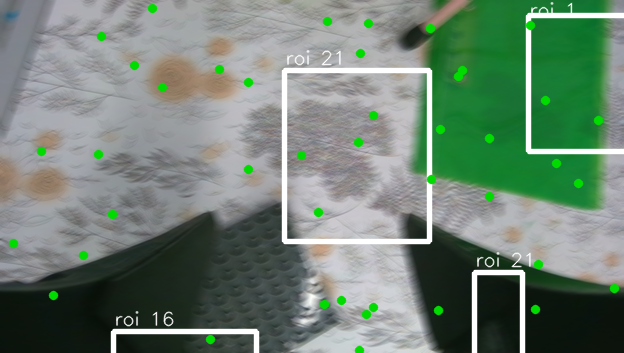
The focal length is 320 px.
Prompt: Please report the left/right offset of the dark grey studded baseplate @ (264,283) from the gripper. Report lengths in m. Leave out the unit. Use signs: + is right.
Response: -0.042

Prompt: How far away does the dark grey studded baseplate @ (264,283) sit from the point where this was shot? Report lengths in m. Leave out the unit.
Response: 0.288

